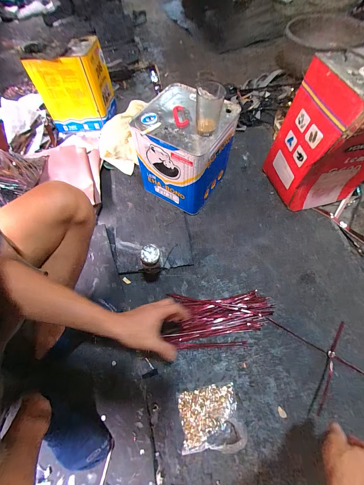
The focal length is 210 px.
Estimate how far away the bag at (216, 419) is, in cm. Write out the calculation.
Opposite edges: (224, 384), (224, 454)
True size ≈ 15.9 cm
Apparent size = 454 - 384 = 70 px
Depth = focal length × true size / apparent size = 210 × 15.9 / 70 = 47.7 cm
